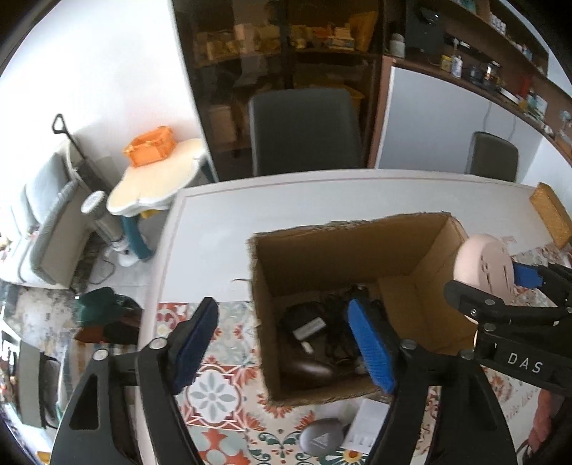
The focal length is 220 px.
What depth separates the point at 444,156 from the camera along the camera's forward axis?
0.882 metres

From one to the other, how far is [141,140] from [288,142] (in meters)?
1.056

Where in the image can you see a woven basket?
[551,215]

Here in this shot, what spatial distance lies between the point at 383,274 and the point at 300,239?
6.69 inches

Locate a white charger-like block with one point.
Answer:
[365, 426]

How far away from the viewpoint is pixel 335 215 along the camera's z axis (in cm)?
41.1

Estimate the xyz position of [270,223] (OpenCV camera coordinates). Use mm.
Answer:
(-24, -36, 411)

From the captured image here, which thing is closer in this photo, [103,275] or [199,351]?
[199,351]

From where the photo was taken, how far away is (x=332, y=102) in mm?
635

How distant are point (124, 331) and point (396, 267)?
1.580 feet

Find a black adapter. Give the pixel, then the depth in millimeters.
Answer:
(306, 324), 252 millimeters

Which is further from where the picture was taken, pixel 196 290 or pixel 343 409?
pixel 196 290

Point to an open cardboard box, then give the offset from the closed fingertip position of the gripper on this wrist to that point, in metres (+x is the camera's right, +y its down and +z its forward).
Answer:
(358, 247), offset (0.081, -0.030, 0.100)

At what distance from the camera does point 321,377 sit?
0.213 meters

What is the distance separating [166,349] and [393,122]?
3.484 feet

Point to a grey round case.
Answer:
(320,438)

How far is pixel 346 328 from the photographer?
259 mm

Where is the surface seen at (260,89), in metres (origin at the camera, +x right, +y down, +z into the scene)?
(-0.110, -0.727, 0.851)

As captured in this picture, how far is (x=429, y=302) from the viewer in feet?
0.858

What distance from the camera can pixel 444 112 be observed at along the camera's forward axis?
2.243ft

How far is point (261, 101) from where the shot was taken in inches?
24.08

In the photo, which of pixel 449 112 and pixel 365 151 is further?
pixel 365 151
